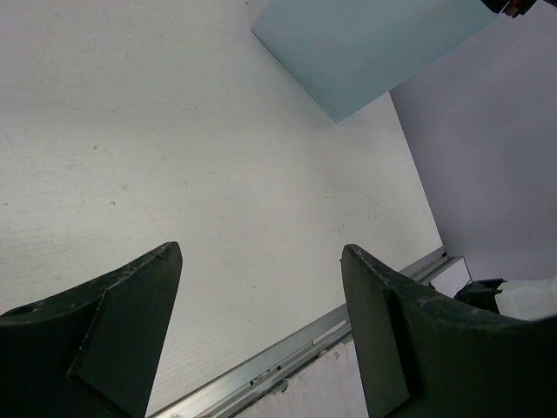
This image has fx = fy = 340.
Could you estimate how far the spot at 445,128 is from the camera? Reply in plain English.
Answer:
The camera sees the spot at 445,128 at a depth of 76.8 cm.
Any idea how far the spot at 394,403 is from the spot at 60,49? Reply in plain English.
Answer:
distance from the spot at 394,403 to the spot at 60,49 is roughly 38.9 cm
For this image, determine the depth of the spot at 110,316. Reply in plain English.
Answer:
Along the camera's viewing axis, the spot at 110,316 is 8.7 cm out.
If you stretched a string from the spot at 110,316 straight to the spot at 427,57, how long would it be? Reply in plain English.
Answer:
Going straight from the spot at 110,316 to the spot at 427,57 covers 50.3 cm.
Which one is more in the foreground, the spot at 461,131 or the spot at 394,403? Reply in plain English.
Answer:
When the spot at 461,131 and the spot at 394,403 are compared by distance to the camera, the closer is the spot at 394,403.
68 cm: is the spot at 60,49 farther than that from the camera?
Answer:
nope
